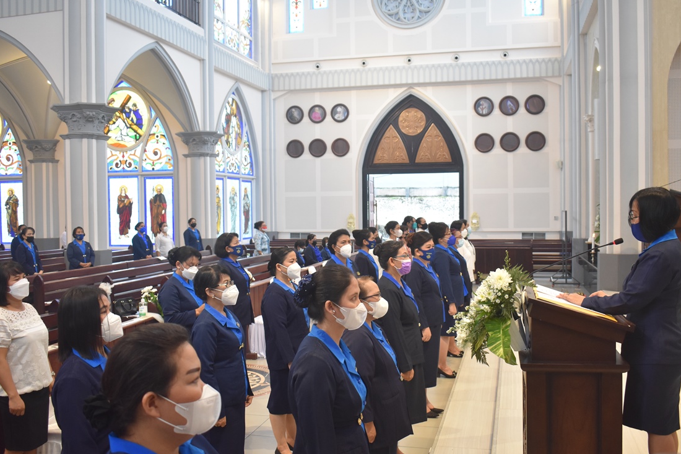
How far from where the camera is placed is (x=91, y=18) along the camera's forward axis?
1223 cm

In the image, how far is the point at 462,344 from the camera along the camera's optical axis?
3435mm

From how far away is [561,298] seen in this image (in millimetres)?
3211

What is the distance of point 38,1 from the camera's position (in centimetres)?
1237

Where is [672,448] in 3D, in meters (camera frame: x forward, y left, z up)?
(3.05, -1.64, -1.09)

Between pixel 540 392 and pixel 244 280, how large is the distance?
14.2 ft

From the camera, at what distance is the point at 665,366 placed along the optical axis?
300cm

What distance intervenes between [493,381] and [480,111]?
556 inches

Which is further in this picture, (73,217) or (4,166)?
(4,166)

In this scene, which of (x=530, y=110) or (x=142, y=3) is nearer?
(x=142, y=3)

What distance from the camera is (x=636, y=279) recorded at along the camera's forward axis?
10.1ft

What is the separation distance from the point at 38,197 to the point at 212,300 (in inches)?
673

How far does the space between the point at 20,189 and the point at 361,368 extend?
1947cm

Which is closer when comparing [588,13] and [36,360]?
[36,360]

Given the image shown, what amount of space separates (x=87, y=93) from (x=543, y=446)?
11.5 metres

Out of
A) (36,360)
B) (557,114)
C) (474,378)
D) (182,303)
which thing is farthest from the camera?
(557,114)

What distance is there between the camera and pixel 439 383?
271 inches

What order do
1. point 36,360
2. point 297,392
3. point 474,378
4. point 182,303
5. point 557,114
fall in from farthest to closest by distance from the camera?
point 557,114
point 474,378
point 182,303
point 36,360
point 297,392

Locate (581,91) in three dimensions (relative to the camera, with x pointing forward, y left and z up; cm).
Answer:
(1426, -553, 311)

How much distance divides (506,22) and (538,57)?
4.82 feet

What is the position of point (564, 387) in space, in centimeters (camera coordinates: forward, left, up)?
(292, -106, -76)

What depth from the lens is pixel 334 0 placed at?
20.3 m

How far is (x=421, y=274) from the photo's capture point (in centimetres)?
591
